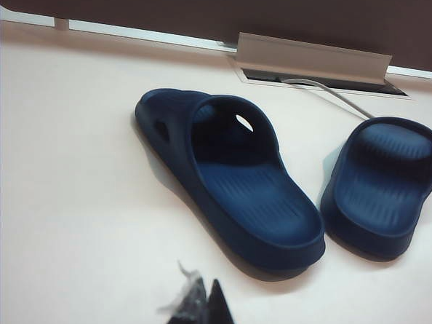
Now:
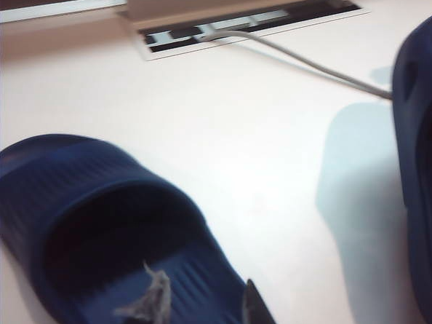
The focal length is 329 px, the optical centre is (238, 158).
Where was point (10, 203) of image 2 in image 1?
[171, 99]
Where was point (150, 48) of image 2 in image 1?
[247, 77]
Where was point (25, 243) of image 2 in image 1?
[185, 109]
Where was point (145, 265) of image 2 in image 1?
[235, 164]
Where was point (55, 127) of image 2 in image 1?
hidden
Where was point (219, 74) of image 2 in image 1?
[293, 102]
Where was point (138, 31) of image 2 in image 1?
[240, 68]
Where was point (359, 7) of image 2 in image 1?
[407, 95]
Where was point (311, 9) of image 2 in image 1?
[368, 87]
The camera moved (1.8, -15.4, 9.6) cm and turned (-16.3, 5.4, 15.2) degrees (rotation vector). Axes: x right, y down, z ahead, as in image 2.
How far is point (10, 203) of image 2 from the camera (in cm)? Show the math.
Match in image 1: (171, 99)
Lens distortion: small
Corrected for the turn = (171, 99) rotated by (16.3, -5.4, -15.2) degrees = (102, 20)
Disparity in y = 20 - 203 = -183 px
Pixels from centre = 20 - 158 = -138 px
Depth = (focal length · move down - pixels from centre · move ahead) / disparity = (329 · (-15.4) - (-138) · 9.6) / (-183) = (-5066.6 - (-1324.8)) / (-183) = -3741.8 / (-183) = 20.4 cm
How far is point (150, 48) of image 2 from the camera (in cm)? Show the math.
Match in image 1: (247, 77)
Lens distortion: small
Corrected for the turn = (247, 77) rotated by (16.3, -5.4, -15.2) degrees = (177, -28)
Disparity in y = -28 - 48 = -76 px
Pixels from centre = -28 - 158 = -186 px
Depth = (focal length · move down - pixels from centre · move ahead) / disparity = (329 · (-15.4) - (-186) · 9.6) / (-76) = (-5066.6 - (-1785.6)) / (-76) = -3281 / (-76) = 43.2 cm
